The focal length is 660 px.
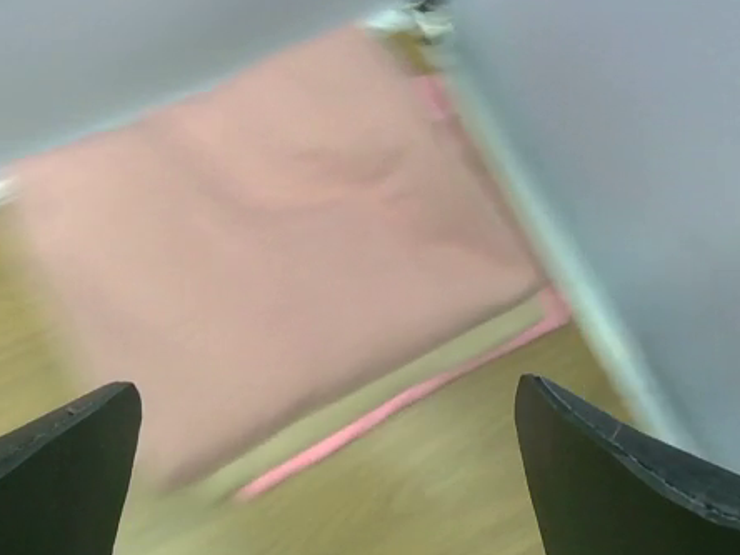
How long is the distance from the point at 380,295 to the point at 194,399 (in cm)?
11.7

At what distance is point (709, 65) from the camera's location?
0.295 meters

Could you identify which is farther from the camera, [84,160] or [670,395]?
[670,395]

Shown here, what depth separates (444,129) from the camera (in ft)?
1.199

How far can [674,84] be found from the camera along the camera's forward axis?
32.1cm

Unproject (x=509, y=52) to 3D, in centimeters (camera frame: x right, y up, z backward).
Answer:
(9.4, 15.3, -45.7)

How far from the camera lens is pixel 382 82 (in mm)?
389

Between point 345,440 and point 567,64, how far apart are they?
259mm

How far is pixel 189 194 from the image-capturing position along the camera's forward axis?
0.381 meters

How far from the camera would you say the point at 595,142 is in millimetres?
403

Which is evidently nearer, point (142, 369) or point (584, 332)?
point (142, 369)

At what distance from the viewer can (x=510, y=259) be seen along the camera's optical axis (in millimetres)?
374

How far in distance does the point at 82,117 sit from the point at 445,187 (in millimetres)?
262

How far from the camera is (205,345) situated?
0.357 meters

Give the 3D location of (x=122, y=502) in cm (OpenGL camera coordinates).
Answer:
(-5.2, -4.7, -13.3)

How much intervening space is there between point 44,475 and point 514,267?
12.05 inches

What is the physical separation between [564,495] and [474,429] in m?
0.287

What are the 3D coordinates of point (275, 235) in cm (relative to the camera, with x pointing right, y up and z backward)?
(-5.5, 2.4, -38.1)

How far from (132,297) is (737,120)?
12.19 inches

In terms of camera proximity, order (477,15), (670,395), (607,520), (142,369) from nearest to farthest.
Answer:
(607,520), (142,369), (670,395), (477,15)

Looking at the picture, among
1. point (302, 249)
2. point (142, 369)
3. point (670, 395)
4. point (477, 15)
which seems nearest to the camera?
point (142, 369)

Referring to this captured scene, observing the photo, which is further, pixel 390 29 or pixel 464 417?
pixel 390 29

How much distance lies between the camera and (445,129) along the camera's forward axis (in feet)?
1.199
